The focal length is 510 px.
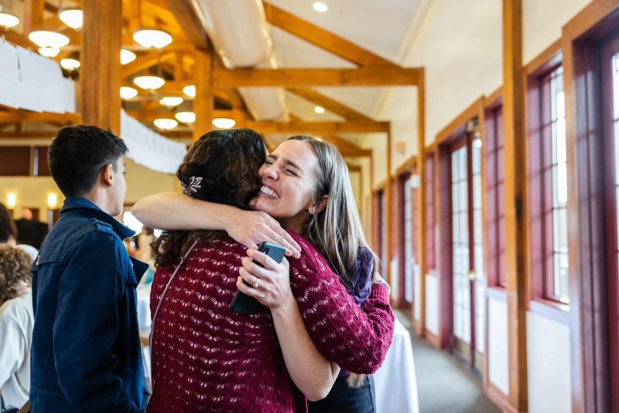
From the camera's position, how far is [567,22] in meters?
2.66

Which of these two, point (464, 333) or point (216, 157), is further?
point (464, 333)

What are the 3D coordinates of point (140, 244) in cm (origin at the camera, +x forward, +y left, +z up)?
(725, 239, -53)

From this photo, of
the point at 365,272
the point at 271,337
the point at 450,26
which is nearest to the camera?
the point at 271,337

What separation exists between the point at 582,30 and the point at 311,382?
7.56ft

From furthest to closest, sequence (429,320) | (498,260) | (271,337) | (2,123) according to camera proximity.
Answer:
(2,123) → (429,320) → (498,260) → (271,337)

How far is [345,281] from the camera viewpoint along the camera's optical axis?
1227mm

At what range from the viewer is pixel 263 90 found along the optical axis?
7.63m

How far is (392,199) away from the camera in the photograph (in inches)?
383

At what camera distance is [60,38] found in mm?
5137

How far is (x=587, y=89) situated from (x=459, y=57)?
7.85ft

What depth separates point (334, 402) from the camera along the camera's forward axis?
1.49m

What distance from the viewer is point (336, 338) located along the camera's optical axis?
38.3 inches

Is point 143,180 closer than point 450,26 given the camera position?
No

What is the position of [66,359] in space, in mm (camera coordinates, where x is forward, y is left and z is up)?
(1196, 564, -356)

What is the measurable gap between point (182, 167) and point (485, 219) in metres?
3.42

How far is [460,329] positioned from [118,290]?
4.84 meters

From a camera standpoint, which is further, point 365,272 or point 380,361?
point 365,272

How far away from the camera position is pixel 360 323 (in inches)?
39.6

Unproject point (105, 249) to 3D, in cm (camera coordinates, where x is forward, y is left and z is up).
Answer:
(129, 51, -11)

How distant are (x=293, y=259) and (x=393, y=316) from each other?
358 millimetres

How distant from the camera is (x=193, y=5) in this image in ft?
17.4

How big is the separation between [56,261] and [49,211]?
44.2ft
